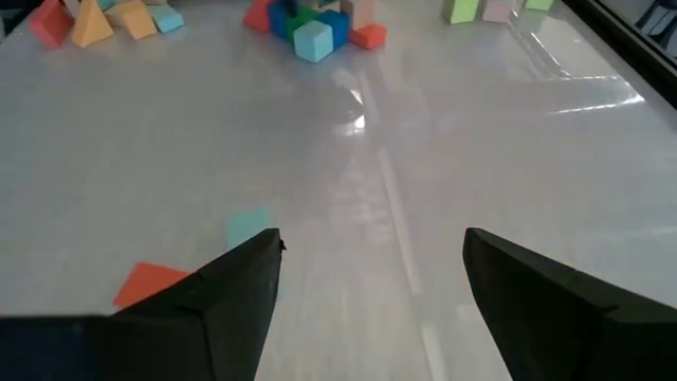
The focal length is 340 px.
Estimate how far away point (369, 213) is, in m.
0.261
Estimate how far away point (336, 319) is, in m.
0.214
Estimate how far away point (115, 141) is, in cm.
31.1
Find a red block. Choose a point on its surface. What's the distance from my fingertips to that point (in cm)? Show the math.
Where the fingertips would meet: at (371, 247), depth ≈ 10.9 cm
Red block: at (367, 37), depth ≈ 37.8 cm
Ahead = object depth - fingertip depth = 37.8 - 10.9 = 26.9 cm
Right of the fingertips ≈ 2.2 cm
Down from the fingertips ≈ -18.6 cm
Distance = √(ahead² + right² + down²) = √(26.9² + 2.2² + (-18.6)²) = 32.8 cm
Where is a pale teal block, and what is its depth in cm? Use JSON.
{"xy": [167, 19], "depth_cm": 41.5}
